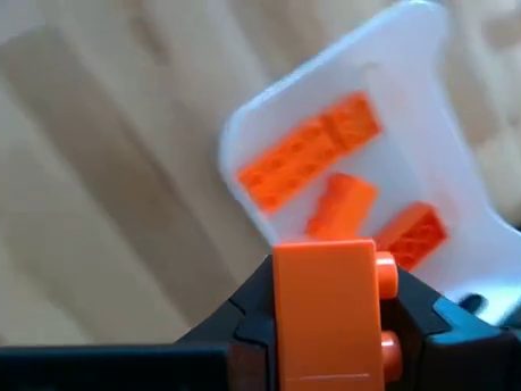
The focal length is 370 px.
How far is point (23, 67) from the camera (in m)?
0.196
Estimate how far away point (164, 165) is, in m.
0.228
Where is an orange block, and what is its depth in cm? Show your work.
Location: (325, 283)
Edge pixels: (276, 324), (380, 324)
Span in the image = 380 - 276 = 104 px
True span ~ 2.0 cm
Distance from the camera = focal length * true span / span in the image = 370 * 2.0 / 104 = 7.1 cm
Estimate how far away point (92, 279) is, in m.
0.225
